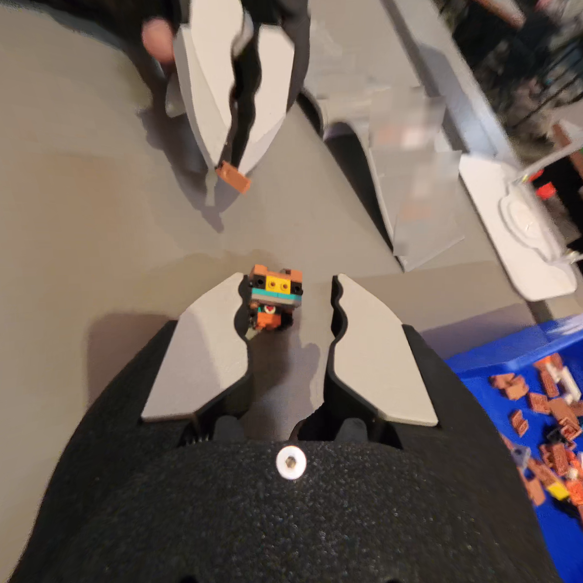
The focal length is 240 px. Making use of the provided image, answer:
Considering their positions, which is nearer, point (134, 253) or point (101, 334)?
point (101, 334)

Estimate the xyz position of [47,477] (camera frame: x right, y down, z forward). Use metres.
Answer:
(-0.114, 0.087, 0.114)

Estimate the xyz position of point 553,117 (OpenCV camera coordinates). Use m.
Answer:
(3.122, -2.070, 2.913)

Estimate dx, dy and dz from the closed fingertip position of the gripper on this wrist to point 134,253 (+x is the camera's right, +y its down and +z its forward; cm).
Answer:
(-10.3, -1.6, 1.6)

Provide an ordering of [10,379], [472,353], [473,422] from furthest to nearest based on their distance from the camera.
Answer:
[472,353], [10,379], [473,422]

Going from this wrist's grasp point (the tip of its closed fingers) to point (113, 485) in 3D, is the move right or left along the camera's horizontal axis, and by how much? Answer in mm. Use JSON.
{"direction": "left", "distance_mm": 35}

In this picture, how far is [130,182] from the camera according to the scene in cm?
17.5

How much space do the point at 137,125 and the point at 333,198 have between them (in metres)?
0.17

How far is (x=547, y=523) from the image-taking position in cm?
20.5

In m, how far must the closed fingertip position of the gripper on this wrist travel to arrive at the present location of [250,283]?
0.03

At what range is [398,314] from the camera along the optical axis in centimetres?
22.6

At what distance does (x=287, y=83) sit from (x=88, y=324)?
0.618 ft

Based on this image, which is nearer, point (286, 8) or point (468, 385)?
point (286, 8)

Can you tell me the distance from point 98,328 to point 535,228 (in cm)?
53.3

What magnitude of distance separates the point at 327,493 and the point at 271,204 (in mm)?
205

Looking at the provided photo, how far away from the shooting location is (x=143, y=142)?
0.618 feet

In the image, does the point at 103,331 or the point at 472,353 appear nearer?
the point at 103,331

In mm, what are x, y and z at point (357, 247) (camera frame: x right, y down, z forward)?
(63, -42, 235)

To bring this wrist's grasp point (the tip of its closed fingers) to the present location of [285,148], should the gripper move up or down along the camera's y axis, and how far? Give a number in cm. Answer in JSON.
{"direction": "up", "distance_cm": 13.3}

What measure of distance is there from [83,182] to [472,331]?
0.36m

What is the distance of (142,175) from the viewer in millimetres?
180

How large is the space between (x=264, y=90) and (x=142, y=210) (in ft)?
0.36

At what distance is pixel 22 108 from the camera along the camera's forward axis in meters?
0.16

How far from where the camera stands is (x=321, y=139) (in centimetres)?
26.6

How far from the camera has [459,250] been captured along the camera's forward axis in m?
0.29

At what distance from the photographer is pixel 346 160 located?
27.0 centimetres

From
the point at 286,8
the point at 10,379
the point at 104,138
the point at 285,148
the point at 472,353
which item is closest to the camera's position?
the point at 10,379
